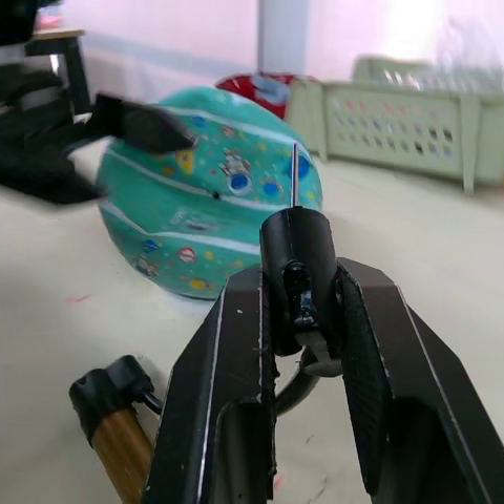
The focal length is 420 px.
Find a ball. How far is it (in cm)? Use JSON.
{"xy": [206, 200], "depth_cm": 32.0}
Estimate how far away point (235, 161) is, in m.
0.315
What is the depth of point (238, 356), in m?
0.065
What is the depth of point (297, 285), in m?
0.085
